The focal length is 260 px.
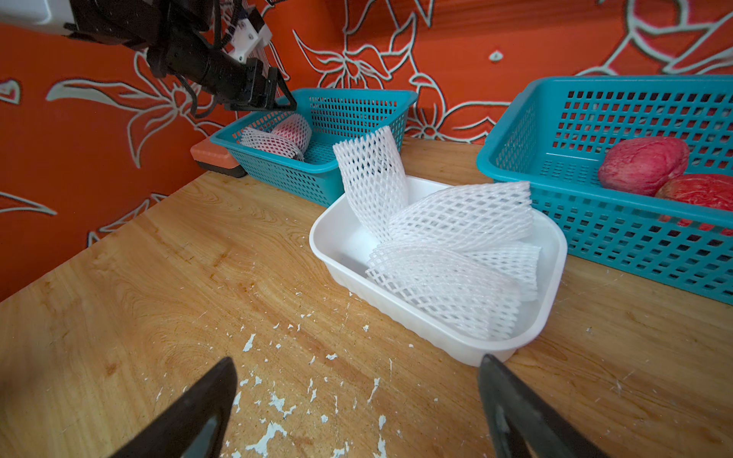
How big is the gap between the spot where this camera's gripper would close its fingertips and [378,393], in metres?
0.170

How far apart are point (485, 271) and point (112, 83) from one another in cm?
76.3

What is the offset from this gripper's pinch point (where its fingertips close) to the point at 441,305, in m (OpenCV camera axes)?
(0.071, 0.015, 0.125)

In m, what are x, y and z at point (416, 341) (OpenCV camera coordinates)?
(0.059, 0.112, 0.262)

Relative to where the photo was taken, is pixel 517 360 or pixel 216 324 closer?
pixel 517 360

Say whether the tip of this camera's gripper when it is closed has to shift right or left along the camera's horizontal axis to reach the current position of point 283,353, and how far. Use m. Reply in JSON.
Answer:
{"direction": "left", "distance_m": 0.082}

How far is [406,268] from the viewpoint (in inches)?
9.90

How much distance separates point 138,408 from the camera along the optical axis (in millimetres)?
268

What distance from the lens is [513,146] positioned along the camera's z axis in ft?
1.091

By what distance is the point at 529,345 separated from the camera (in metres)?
0.238

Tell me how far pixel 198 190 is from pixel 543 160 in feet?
2.319

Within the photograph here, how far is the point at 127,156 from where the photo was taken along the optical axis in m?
0.580

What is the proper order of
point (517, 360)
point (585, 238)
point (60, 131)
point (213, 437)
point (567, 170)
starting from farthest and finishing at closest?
point (60, 131) > point (567, 170) > point (585, 238) > point (517, 360) > point (213, 437)

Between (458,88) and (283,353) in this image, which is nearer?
(283,353)

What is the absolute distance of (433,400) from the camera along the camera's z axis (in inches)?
8.78

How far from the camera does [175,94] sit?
0.623 metres

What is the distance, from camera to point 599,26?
0.347 metres

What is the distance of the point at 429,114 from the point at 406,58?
11.4cm

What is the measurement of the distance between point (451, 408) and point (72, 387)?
0.423m

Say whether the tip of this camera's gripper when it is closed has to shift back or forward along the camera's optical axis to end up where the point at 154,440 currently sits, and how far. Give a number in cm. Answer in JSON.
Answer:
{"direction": "back", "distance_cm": 3.4}

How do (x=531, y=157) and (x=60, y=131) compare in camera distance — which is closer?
(x=531, y=157)

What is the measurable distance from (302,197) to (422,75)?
13.19 inches

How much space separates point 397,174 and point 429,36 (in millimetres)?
323

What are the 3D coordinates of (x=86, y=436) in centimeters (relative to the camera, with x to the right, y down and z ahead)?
(-27.4, 20.1, 25.8)

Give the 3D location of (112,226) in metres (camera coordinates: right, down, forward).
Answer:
(-0.565, 0.008, 0.588)

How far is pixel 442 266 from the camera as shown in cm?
23.5

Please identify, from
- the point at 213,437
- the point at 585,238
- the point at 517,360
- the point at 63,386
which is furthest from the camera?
the point at 63,386
